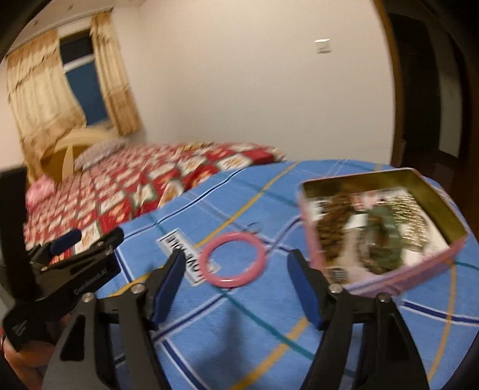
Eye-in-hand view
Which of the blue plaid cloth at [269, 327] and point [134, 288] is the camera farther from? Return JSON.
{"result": "blue plaid cloth at [269, 327]"}
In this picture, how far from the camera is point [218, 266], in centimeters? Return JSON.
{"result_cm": 20.0}
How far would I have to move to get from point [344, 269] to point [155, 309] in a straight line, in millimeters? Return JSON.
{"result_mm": 172}
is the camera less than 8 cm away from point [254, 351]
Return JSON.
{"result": false}
